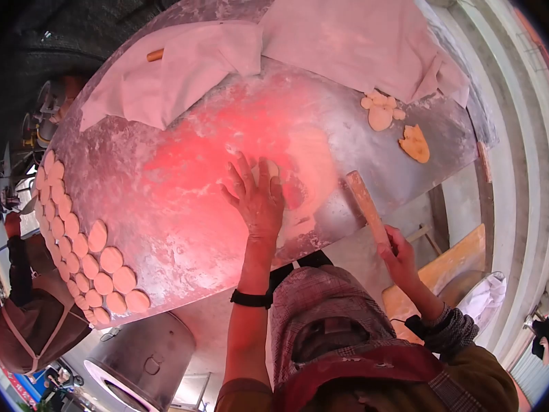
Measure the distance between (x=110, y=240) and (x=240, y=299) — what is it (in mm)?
491

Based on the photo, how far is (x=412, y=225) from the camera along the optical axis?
1105mm

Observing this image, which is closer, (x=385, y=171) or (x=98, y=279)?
(x=385, y=171)

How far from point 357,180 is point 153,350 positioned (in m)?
1.766

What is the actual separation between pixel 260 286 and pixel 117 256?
500mm

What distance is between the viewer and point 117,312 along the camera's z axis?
56.7cm

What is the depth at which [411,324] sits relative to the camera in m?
0.322

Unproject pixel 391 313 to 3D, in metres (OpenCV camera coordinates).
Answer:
(0.546, 0.488, 0.770)

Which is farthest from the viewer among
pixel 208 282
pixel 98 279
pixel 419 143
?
pixel 98 279

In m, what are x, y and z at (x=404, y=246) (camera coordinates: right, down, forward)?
(0.240, 0.072, 0.328)

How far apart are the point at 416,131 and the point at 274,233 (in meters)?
0.378

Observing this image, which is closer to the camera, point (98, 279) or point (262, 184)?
point (262, 184)

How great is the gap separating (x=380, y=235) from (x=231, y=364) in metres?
0.350

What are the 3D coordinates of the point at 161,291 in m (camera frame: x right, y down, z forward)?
(-0.325, 0.240, 0.507)

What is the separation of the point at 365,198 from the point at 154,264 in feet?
1.770

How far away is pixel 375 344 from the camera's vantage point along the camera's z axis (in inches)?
9.72

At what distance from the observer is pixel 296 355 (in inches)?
15.30

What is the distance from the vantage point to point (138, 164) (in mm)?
447

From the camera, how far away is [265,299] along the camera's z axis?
13.68 inches

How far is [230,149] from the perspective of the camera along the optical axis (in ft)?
1.405

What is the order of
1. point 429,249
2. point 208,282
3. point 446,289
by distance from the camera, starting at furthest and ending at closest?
point 429,249 → point 446,289 → point 208,282

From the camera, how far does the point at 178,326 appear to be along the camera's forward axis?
1.492 meters

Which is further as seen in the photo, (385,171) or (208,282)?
(208,282)
